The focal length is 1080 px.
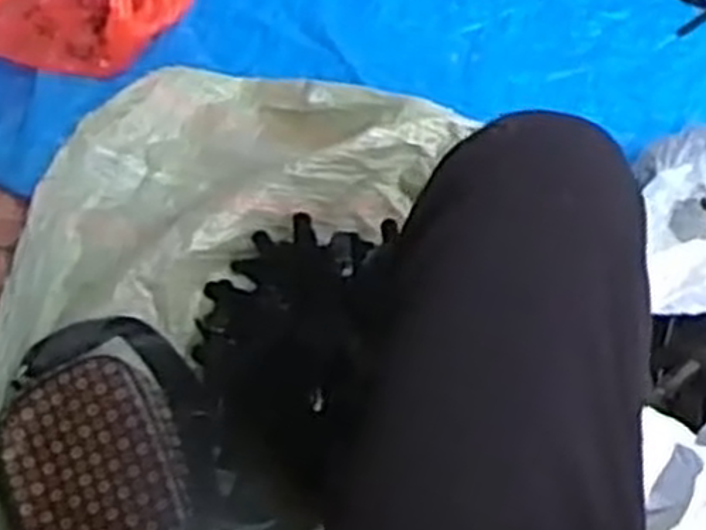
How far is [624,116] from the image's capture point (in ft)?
3.923

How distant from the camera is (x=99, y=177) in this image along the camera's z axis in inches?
44.80

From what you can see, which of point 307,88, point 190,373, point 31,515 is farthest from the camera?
point 307,88

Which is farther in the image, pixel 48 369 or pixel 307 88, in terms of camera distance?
pixel 307 88

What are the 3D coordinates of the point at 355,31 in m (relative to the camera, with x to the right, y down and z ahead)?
(0.003, -0.278, 1.289)

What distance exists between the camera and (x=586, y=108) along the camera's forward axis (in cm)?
121.2

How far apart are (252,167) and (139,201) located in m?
0.129

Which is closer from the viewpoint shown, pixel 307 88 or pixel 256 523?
pixel 256 523

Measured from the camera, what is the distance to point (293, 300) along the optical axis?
0.957 m

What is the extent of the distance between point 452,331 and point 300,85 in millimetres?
676

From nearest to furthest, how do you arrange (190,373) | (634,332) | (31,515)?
(634,332), (31,515), (190,373)

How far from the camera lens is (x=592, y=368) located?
56.4cm

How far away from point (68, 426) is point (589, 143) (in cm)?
55.7

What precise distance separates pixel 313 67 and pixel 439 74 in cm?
15.0

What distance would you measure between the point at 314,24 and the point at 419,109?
0.922 feet

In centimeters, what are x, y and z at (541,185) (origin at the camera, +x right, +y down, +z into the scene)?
(10.1, -4.2, 57.9)

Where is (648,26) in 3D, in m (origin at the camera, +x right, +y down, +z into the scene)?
(0.351, -0.284, 1.291)

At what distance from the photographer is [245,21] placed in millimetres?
1301

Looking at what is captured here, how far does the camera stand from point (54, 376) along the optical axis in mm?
958

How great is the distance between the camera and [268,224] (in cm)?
103.7

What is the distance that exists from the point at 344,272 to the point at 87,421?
26.4 centimetres

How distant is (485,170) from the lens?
60.0 centimetres

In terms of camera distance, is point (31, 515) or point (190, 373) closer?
point (31, 515)
